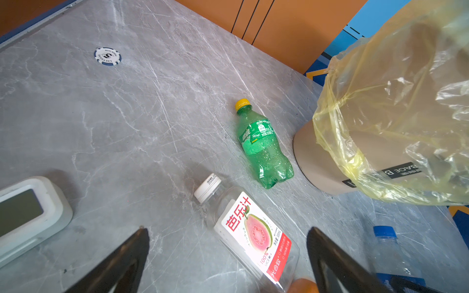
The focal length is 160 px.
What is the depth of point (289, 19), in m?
0.46
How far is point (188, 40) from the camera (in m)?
0.40
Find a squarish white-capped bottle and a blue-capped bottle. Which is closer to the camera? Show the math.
Squarish white-capped bottle: pixel (259, 243), depth ≈ 20.4 cm
Blue-capped bottle: pixel (391, 263), depth ≈ 30.0 cm
Depths: 20.4 < 30.0
Closer: squarish white-capped bottle
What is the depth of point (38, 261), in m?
0.16
